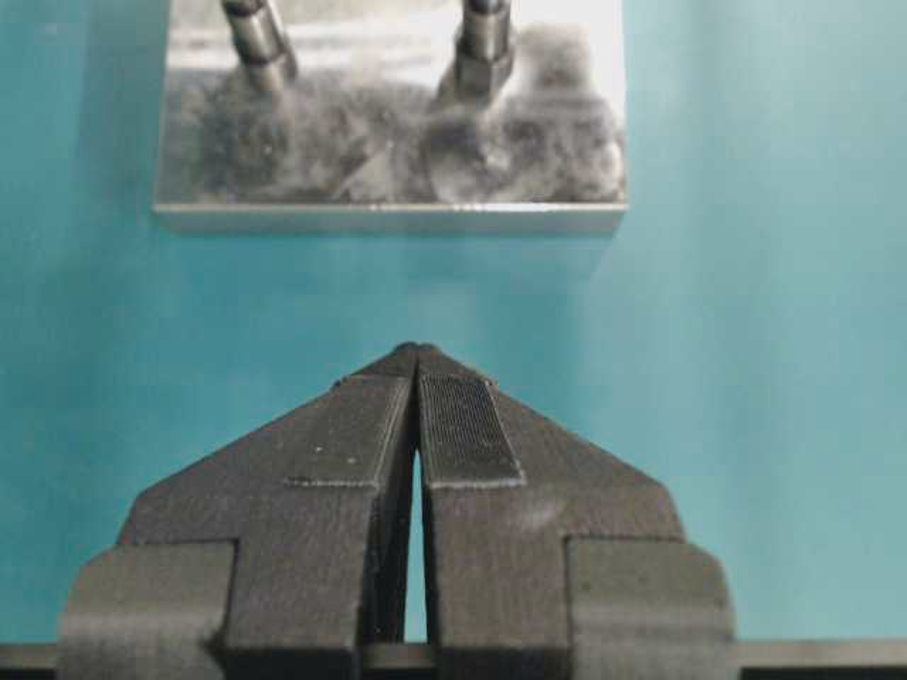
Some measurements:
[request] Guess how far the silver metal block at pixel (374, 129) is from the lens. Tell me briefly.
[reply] Roughly 292mm from the viewpoint.
